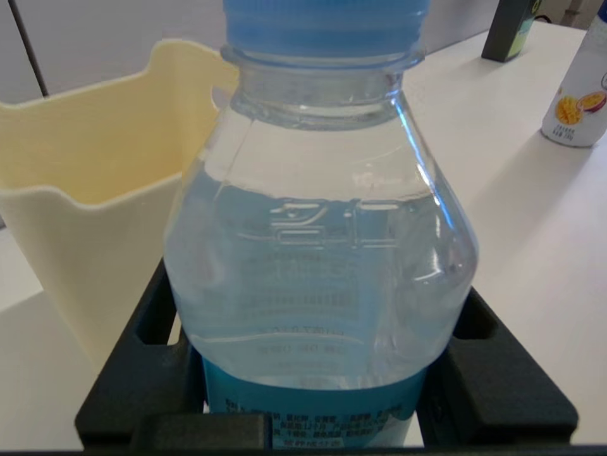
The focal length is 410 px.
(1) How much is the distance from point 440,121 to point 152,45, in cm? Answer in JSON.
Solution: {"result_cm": 30.2}
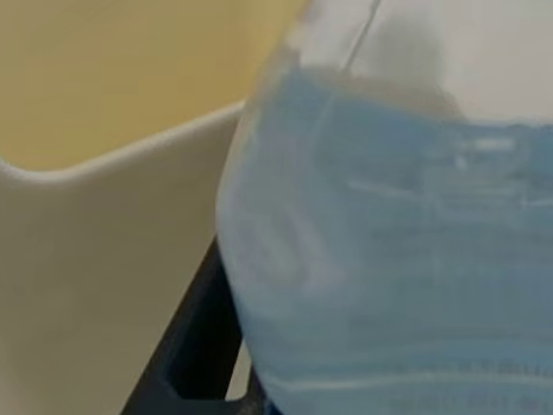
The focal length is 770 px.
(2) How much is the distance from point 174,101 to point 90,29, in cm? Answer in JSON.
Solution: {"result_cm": 3.3}
